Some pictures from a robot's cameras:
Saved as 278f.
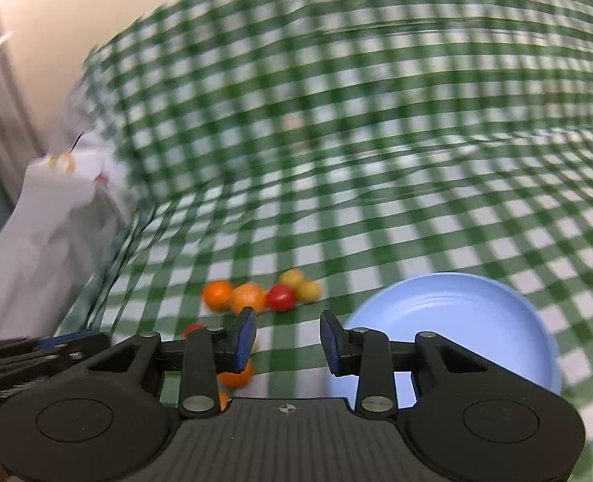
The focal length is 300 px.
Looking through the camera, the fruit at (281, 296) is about 34 cm away.
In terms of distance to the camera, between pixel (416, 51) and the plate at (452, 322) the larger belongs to pixel (416, 51).
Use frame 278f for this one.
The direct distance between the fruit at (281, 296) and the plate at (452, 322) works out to 19 cm.
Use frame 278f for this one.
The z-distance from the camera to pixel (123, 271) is 45 cm.
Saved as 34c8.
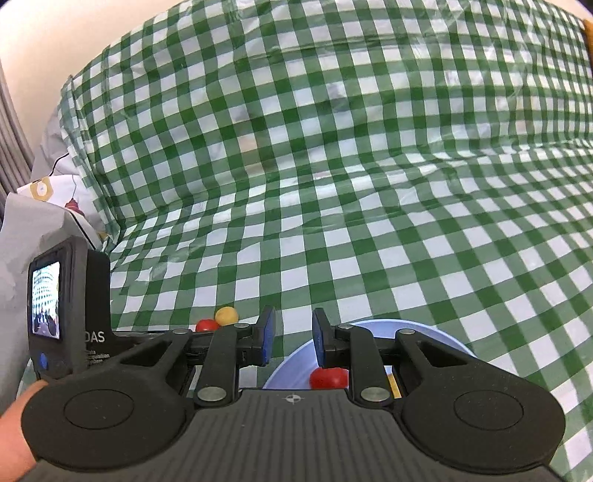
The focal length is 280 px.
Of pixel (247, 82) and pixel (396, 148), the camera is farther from pixel (396, 148).
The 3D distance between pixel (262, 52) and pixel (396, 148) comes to 31 cm.
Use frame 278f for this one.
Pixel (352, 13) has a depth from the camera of 46 cm.
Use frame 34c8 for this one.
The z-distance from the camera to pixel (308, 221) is 41 cm.
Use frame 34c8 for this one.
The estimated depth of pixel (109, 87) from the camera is 42 cm.
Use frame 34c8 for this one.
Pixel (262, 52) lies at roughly 40 cm from the camera.
